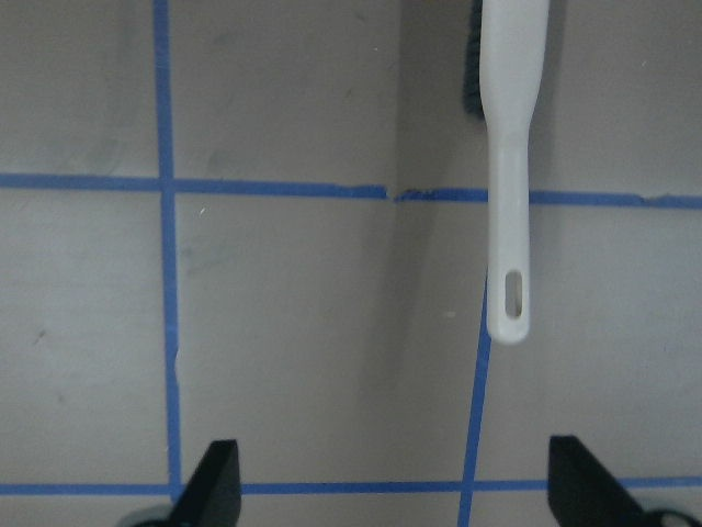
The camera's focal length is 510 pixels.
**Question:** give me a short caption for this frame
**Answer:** White slotted handle above a gridded grey surface

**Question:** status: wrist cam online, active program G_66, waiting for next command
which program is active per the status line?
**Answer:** The active program is G_66.

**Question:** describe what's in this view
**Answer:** A white handle with a slot near its end extends in from the top over a grey surface marked with a blue grid, with dark gripper fingertips at the bottom edge.

**Question:** Compute the displacement from the fingertips to the spot located at (514, 165) in the end-effector frame. Answer in cm. Roughly is fine. Answer in JSON. Positive means right and down and forward.
**Answer:** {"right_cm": 8, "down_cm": -10, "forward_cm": 15}

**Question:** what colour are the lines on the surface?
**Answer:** Blue

